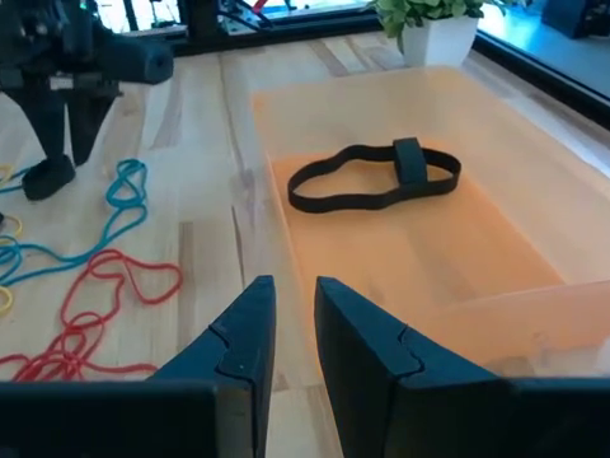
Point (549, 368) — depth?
Around 23 cm.
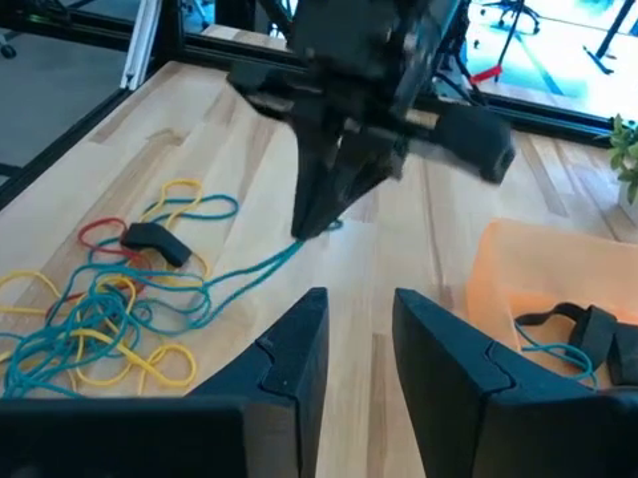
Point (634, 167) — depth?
Around 44 cm.
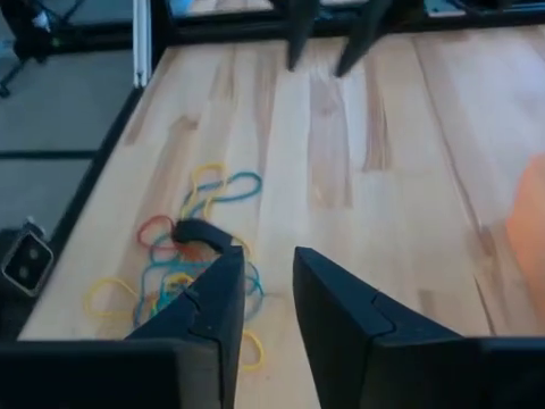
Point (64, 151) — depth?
Around 167 cm.
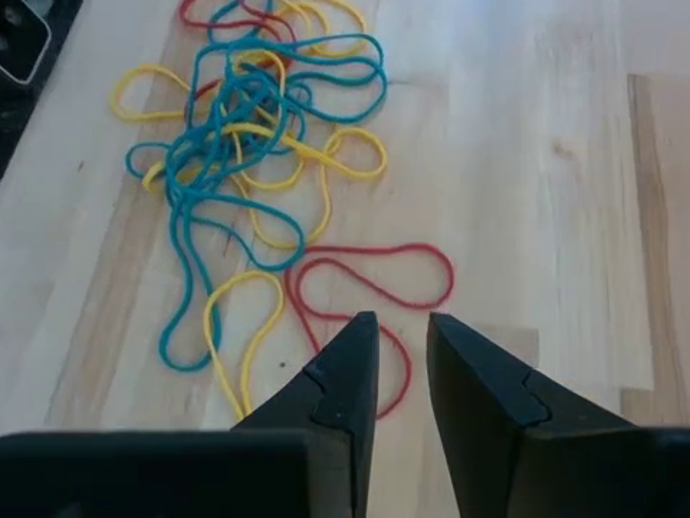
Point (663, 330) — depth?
Around 18 cm.
